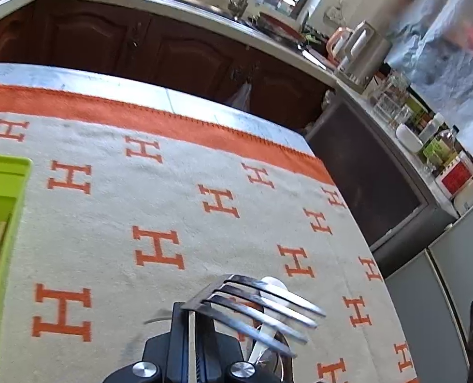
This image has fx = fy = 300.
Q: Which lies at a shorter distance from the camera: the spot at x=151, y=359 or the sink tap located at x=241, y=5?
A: the spot at x=151, y=359
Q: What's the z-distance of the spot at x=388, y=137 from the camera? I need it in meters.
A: 0.850m
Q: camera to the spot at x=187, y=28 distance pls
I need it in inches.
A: 32.7in
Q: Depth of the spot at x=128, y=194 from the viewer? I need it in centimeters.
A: 29.6cm
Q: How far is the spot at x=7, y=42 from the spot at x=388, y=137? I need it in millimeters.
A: 1093mm
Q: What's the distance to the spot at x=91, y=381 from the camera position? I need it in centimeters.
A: 15.5cm
